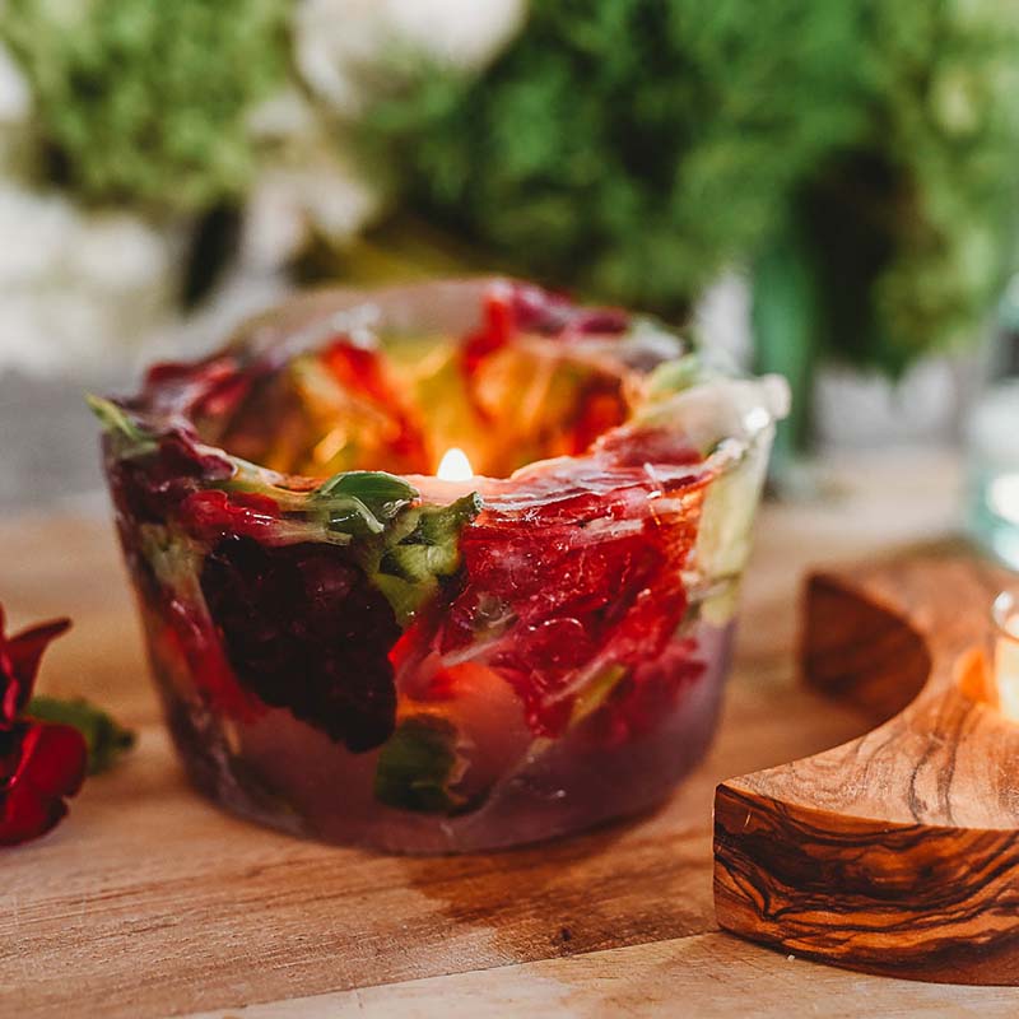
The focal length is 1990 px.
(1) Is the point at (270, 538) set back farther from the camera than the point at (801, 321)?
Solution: no
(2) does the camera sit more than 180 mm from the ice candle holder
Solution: yes
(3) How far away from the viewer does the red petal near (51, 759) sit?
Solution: 421 mm
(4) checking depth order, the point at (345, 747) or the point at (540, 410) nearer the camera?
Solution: the point at (345, 747)
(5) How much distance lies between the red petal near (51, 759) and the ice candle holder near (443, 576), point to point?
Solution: 98 mm
